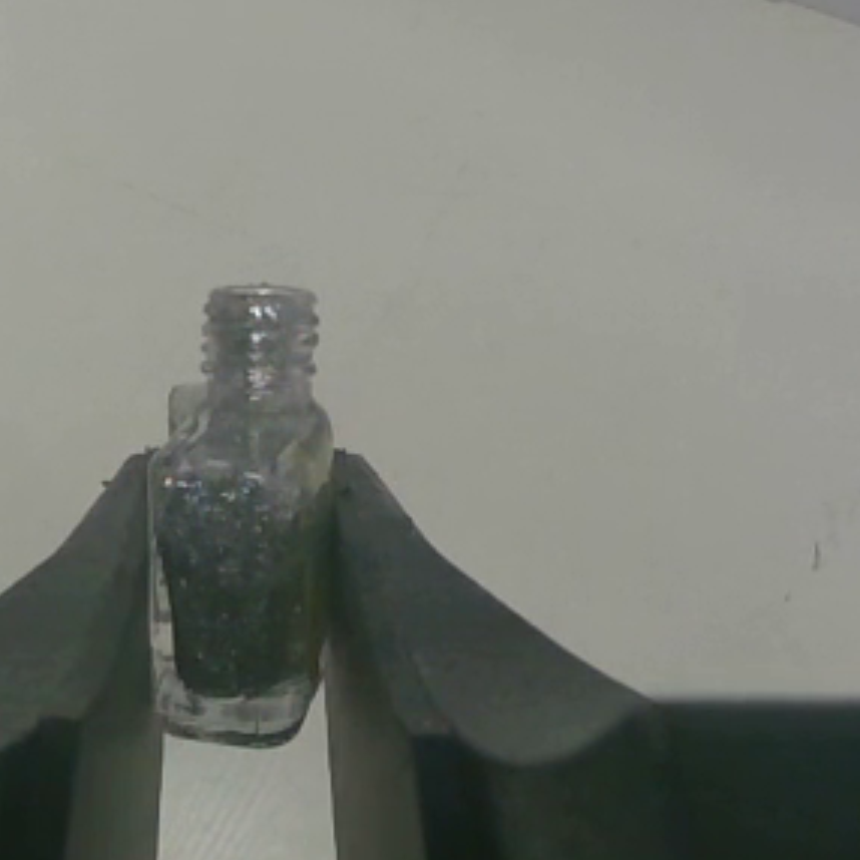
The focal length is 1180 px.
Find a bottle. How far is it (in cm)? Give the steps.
Position in the image: (239, 476)
Opposite edges: (242, 287), (242, 744)
Apparent span = 744 − 287 = 457 px
Actual span ≈ 4.7 cm
Depth = focal length × actual span ÷ apparent span = 1180 × 4.7 ÷ 457 = 12.1 cm
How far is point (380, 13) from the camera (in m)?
0.648
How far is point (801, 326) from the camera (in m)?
0.555
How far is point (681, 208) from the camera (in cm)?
58.6
